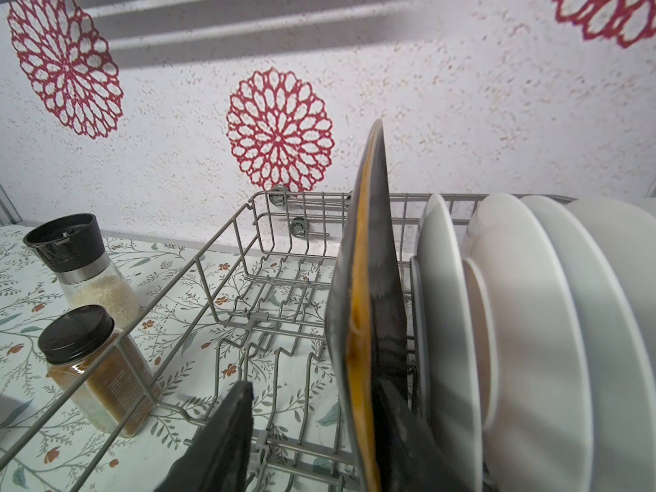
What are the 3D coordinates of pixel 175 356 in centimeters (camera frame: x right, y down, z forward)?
(-16.8, 11.4, 29.6)

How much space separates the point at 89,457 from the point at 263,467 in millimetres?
151

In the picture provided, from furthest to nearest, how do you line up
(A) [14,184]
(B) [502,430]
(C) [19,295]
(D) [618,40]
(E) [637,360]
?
(A) [14,184], (C) [19,295], (D) [618,40], (B) [502,430], (E) [637,360]

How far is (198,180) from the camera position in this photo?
0.47 m

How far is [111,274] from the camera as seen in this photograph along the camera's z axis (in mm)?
310

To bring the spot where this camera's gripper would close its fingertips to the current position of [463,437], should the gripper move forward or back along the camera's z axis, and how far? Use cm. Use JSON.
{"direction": "forward", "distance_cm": 2.4}

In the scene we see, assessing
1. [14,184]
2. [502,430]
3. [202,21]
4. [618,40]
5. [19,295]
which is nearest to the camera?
[502,430]

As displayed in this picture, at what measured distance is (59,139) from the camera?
0.50 m

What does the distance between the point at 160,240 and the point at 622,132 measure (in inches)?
26.78

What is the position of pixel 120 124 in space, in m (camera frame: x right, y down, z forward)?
(-0.360, -0.197, 0.453)

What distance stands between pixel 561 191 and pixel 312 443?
384 millimetres

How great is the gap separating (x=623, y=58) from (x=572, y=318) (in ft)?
1.05

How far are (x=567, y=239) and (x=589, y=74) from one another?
27.6 centimetres

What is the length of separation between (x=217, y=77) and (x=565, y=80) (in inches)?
16.42

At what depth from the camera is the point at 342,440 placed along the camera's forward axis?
22.6cm

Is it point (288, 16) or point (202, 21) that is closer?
point (288, 16)

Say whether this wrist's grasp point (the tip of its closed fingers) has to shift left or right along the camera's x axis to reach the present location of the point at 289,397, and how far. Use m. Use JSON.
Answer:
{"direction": "left", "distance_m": 0.030}

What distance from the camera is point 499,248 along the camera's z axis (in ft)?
0.51

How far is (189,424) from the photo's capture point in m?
0.24

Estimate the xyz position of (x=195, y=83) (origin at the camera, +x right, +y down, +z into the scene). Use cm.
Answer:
(-19.5, -22.5, 38.9)

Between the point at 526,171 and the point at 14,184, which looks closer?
the point at 526,171

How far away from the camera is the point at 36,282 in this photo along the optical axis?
1.372 ft

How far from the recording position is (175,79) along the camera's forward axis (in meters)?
0.39

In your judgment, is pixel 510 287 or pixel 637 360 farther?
pixel 510 287

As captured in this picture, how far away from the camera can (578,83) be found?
29.5cm

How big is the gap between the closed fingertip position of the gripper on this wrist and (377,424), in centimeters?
2.4

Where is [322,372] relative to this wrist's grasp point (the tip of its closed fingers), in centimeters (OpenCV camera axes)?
(0.0, 6.9, 18.1)
